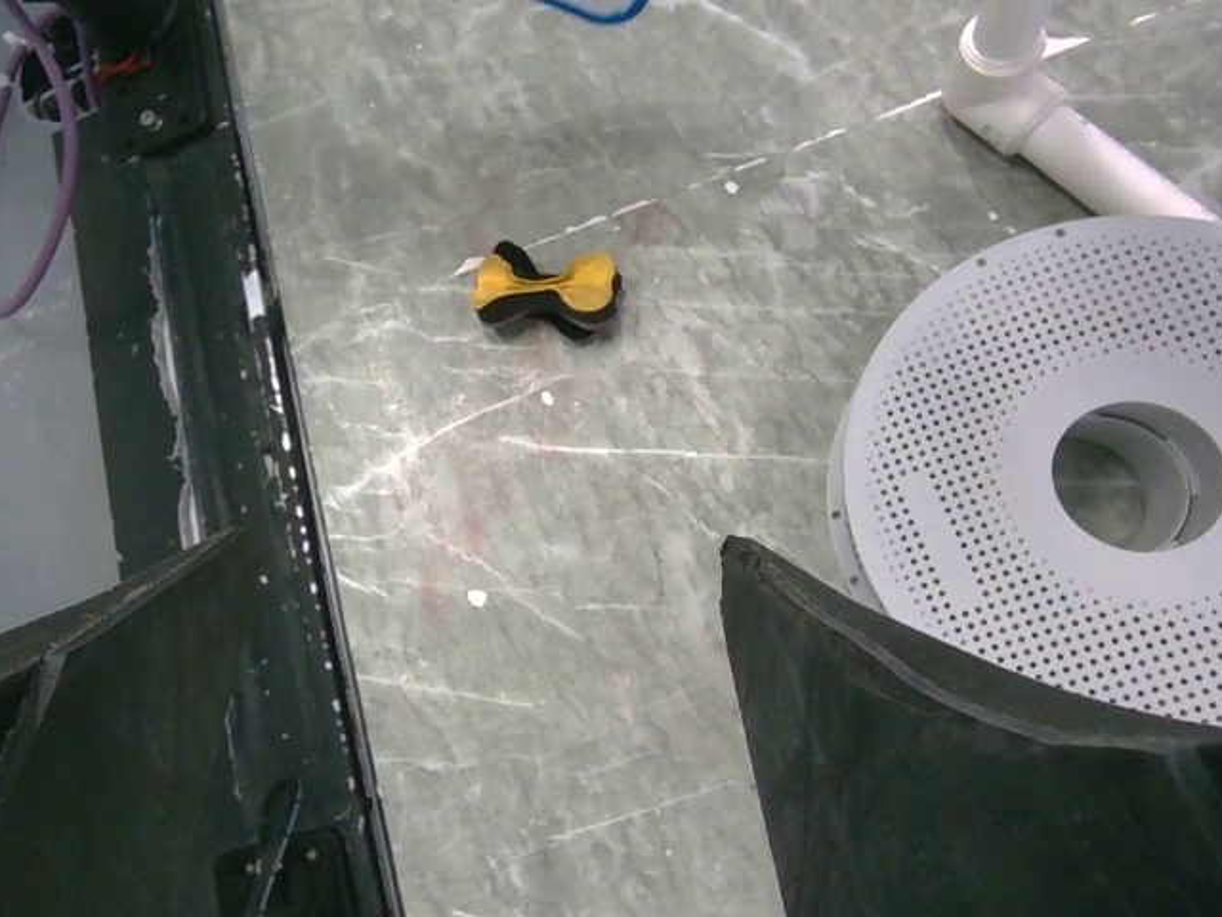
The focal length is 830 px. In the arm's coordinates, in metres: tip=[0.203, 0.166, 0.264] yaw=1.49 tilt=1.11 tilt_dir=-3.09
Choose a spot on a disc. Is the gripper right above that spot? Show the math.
Disc: at (1142, 461)
Where the gripper would land: (642, 613)
Offset right in the image ~ 0.209 m
Offset up in the image ~ 0.059 m
Image right, in the arm's axes = (cos(yaw), sin(yaw)) = (cos(1.49), sin(1.49)) = (0.081, 0.997)
Image up, in the arm's axes = (-sin(yaw), cos(yaw)) = (-0.997, 0.081)
Move = offset right * image right + offset up * image up = 0.209 * (0.081, 0.997) + 0.059 * (-0.997, 0.081) = (-0.042, 0.213) m
Target = tip + move = (0.203, 0.166) + (-0.042, 0.213) = (0.161, 0.379) m
Distance to move = sqrt((-0.042)**2 + 0.213**2) = 0.217 m
Lined up (within 0.02 m)? 0.217 >= 0.02, so no
